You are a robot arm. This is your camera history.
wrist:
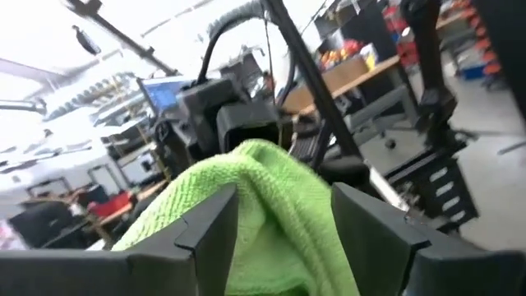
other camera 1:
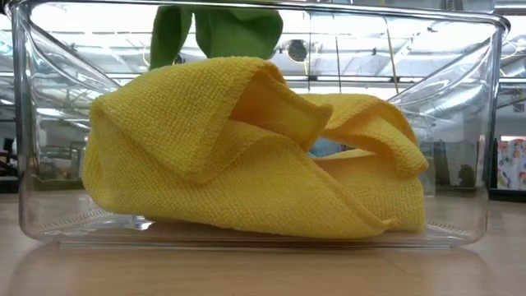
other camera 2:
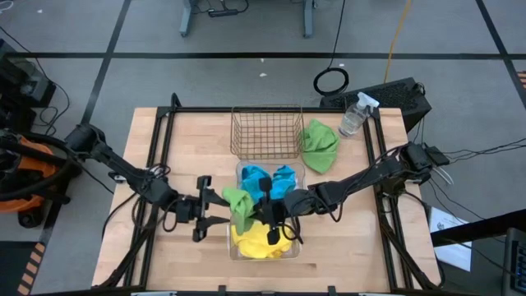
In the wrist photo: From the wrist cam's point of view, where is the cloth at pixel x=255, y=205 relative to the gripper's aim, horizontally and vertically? Roughly 1.5 cm left and 1.1 cm down.
